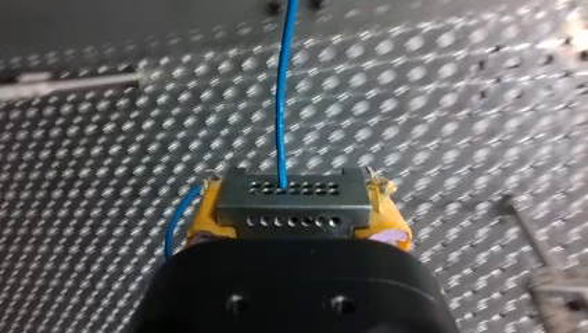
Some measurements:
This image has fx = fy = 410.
**Question:** point [459, 214] or the grey metal connector at [291, 189] nearer to camera
**Answer:** grey metal connector at [291, 189]

**Question:** How far is point [49, 179] from point [325, 212] in cm? A rough figure will do. Just the number.
**Answer:** 38

**Question:** Range to point [232, 264] in cm? A rough figure will do. Just the number.
**Answer:** 8

**Question:** Relative to the camera, is point [325, 212] farther off than point [402, 283]? (Y/N)
**Answer:** Y.

**Question:** i need the depth for point [49, 179]
(Unit: cm) A rough figure will do. Just the number.
**Answer:** 40

**Question:** the camera and point [45, 47] more than 46 cm apart? (Y/N)
**Answer:** N.

**Question:** If you measured straight from the grey metal connector at [291, 189] to point [572, 262] with a ruler, what would you get in cm? A rough figure will do. Just the number.
**Answer:** 27

**Question:** depth of point [572, 262]
(Unit: cm) A rough figure will do. Just the number.
**Answer:** 30

